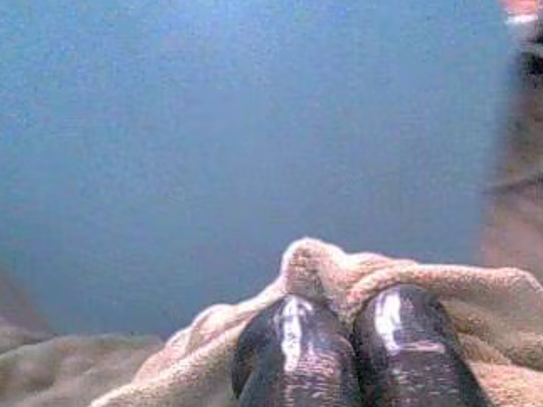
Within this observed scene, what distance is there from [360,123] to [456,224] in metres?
0.063

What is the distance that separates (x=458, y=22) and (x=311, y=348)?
23.4 cm

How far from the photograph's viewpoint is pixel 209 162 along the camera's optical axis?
1.079ft

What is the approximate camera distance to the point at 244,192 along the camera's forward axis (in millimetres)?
331

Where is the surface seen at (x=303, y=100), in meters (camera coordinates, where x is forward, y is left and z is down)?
(0.305, -0.014, -0.044)

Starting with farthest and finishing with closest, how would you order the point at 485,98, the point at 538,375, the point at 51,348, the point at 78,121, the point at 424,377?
1. the point at 78,121
2. the point at 485,98
3. the point at 51,348
4. the point at 538,375
5. the point at 424,377

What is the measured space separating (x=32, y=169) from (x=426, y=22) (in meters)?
0.204

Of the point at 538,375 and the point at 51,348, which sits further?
the point at 51,348

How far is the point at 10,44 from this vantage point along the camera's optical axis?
33.3 centimetres

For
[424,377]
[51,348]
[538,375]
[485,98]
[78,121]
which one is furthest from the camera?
[78,121]

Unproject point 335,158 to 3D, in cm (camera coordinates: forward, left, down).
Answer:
(31.1, -2.9, -1.9)

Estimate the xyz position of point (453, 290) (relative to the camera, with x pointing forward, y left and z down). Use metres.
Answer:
(0.112, -0.030, 0.014)

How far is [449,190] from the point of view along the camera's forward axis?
0.995 feet

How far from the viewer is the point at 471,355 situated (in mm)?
109

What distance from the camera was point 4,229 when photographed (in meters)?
0.374

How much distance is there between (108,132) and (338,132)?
111 mm

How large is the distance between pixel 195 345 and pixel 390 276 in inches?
1.41

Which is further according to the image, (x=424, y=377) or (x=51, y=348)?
(x=51, y=348)

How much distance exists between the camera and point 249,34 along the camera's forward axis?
30.3 cm

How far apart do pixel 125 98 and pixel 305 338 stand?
10.60 inches

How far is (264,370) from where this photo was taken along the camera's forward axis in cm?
7.2

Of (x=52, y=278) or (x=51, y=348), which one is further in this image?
(x=52, y=278)

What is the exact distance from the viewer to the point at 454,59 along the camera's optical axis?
284mm
